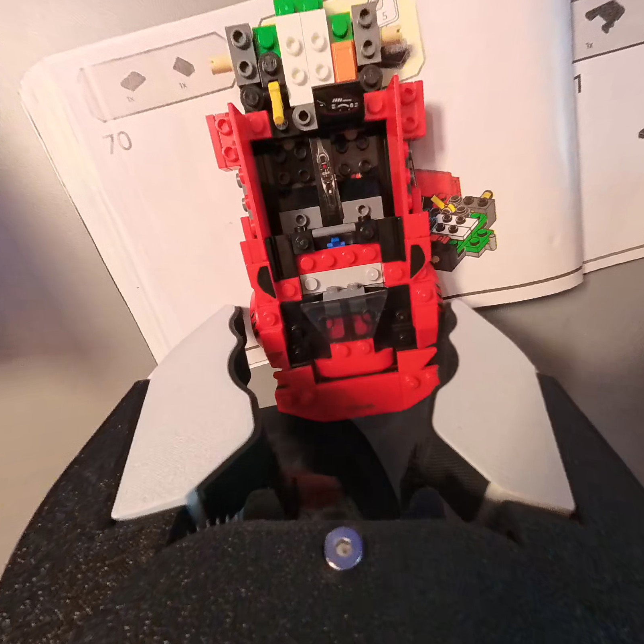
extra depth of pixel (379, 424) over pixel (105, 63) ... 1.6 in
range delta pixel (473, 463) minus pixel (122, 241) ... -3.1 in
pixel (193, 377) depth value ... 3.6 in
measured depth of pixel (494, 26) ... 4.1 in
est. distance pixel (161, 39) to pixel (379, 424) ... 7.2 in
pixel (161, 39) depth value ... 4.7 in
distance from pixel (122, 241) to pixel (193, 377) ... 3.3 in
